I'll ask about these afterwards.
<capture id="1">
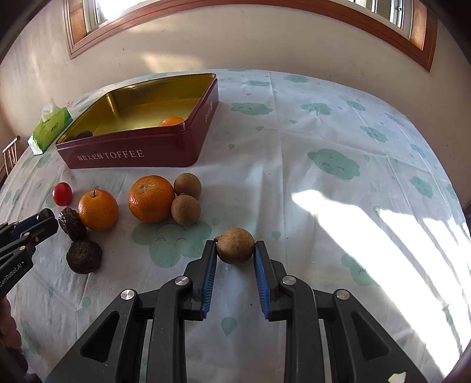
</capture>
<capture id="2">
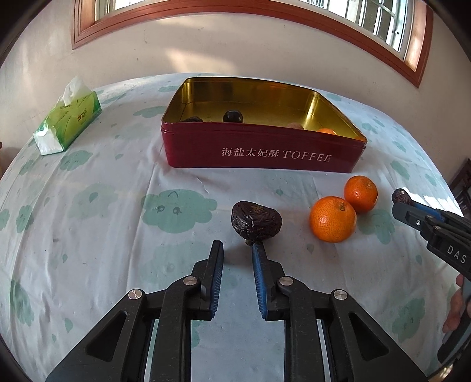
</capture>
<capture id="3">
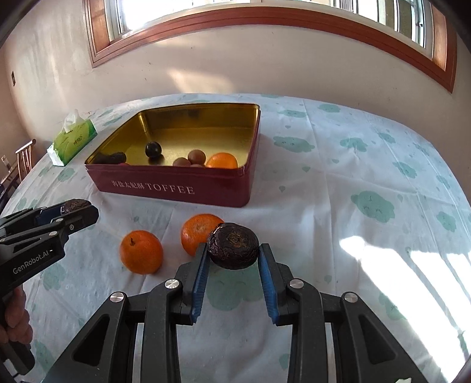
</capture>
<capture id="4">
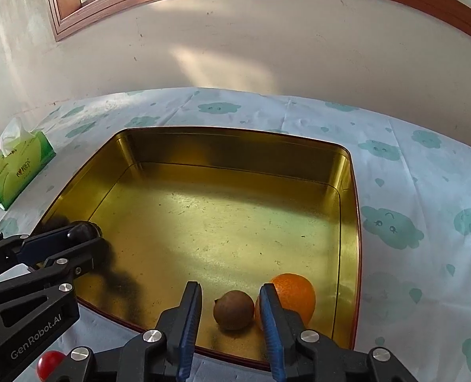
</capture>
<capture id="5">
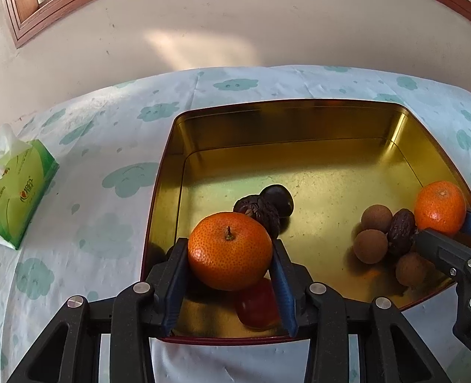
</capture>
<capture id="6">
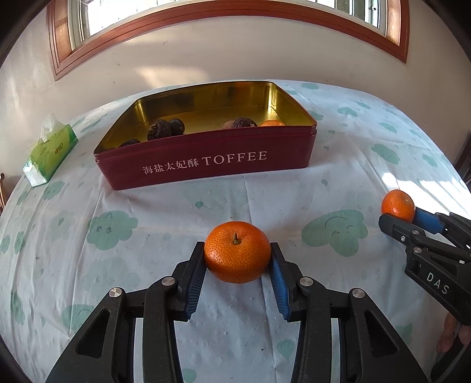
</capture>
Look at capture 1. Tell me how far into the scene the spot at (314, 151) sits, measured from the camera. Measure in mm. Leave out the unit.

196

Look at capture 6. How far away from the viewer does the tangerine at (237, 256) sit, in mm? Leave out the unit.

95

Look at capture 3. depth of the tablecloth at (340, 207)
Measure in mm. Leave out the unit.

186

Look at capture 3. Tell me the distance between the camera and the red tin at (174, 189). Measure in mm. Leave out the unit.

193

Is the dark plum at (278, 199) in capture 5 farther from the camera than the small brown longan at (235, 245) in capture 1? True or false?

True.

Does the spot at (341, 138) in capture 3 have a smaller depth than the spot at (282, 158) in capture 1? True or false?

False.

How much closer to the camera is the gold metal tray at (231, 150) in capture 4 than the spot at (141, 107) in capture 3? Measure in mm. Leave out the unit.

247

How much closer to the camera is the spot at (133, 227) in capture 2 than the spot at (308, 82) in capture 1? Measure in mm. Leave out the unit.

224

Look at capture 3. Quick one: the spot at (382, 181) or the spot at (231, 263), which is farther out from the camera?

spot at (382, 181)

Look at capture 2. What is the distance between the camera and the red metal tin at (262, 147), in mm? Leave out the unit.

168

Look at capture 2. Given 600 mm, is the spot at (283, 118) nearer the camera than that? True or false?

True.

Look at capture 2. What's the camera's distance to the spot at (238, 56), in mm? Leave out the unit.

467

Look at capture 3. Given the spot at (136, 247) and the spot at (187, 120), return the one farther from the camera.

spot at (187, 120)

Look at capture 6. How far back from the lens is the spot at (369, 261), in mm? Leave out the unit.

115

